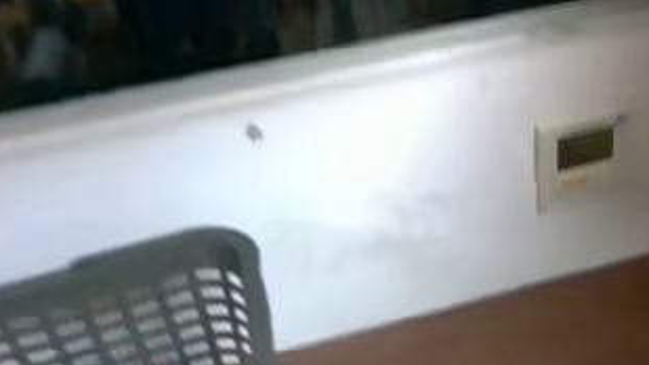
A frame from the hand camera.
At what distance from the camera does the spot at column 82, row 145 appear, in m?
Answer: The depth is 0.782 m.
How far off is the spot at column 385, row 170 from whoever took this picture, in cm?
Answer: About 84.1 cm.
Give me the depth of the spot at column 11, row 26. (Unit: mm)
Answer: It's roughly 733 mm from the lens.
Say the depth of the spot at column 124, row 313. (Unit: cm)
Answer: Depth: 74.9 cm.
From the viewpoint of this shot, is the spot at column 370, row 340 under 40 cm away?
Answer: No.
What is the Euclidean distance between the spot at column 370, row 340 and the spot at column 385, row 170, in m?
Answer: About 0.253 m, straight-line.
